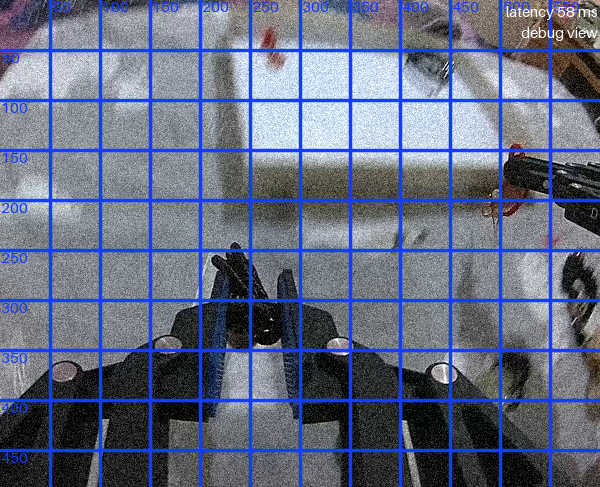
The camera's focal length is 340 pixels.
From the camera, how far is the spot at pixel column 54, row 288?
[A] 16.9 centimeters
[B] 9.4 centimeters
[A]
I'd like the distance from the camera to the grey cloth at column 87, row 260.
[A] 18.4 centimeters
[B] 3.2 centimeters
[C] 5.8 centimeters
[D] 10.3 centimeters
[A]
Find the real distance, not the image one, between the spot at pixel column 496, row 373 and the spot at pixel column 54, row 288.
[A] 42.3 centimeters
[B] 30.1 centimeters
[B]
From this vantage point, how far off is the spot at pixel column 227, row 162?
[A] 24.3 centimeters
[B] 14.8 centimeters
[A]
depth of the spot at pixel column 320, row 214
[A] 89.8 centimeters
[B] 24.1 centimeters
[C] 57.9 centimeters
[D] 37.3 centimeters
[B]
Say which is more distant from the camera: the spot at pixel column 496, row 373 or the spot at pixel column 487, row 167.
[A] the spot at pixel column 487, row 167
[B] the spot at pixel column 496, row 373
[A]
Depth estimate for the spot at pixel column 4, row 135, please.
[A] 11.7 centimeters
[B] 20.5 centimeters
[B]
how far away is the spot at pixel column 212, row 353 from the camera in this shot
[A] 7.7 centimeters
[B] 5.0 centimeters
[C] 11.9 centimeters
[A]
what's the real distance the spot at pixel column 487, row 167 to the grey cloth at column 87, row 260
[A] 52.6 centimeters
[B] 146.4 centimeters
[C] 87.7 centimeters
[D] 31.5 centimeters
[D]
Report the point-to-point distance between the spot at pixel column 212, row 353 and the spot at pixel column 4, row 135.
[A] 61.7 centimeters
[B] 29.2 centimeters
[B]
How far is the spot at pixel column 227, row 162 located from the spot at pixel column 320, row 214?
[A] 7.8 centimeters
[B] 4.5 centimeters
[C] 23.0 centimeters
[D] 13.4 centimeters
[A]
